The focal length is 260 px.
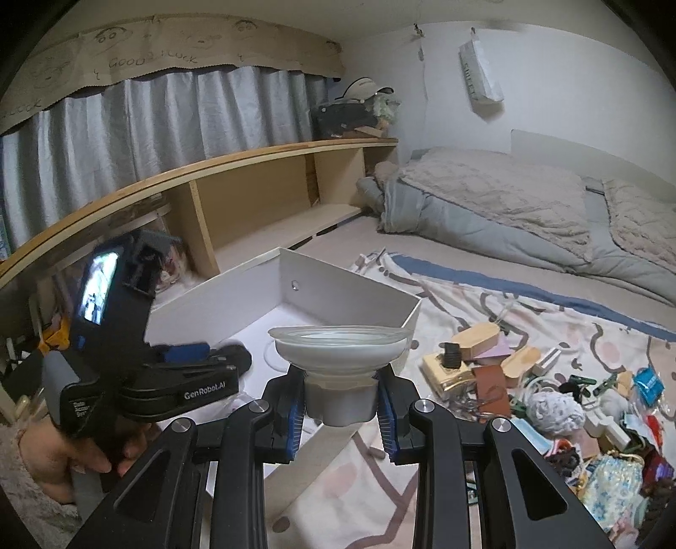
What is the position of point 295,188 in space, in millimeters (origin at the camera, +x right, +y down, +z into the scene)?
(-187, -421, 1012)

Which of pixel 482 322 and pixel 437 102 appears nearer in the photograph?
pixel 482 322

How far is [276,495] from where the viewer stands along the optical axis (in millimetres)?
154

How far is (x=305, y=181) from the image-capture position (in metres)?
1.048

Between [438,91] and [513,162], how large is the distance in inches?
18.84

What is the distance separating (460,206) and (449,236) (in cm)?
10.1

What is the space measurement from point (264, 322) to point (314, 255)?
30.6 cm

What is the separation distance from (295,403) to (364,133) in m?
1.144

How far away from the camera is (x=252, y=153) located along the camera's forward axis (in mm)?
541

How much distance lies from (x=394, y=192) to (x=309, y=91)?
2.502 ft

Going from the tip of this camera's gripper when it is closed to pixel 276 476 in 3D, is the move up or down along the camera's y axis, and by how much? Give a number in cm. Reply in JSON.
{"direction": "down", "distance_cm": 8.9}

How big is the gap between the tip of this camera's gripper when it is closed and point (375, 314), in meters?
0.240

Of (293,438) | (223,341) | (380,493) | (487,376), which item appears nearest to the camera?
(293,438)

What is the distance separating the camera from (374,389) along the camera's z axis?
0.091 meters

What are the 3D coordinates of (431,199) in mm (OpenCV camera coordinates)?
(277, -278, 732)

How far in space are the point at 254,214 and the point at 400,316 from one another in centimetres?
73.1

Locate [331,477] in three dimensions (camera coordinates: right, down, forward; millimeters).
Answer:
(-9, 197, 224)

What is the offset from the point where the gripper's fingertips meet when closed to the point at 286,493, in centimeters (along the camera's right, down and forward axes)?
(-4.7, 13.6, 4.0)

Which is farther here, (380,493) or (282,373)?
(282,373)

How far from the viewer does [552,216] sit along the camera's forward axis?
0.565 m

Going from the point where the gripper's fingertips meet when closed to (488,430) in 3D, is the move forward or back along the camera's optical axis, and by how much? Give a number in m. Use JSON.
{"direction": "back", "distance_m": 0.067}

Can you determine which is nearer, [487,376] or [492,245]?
[487,376]

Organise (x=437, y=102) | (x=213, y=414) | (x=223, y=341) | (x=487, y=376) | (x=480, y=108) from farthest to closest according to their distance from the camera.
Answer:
(x=437, y=102) → (x=480, y=108) → (x=223, y=341) → (x=487, y=376) → (x=213, y=414)

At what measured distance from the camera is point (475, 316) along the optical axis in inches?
16.88

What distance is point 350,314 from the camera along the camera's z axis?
0.395m

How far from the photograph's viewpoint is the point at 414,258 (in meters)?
0.678

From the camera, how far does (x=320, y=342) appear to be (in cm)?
8.1
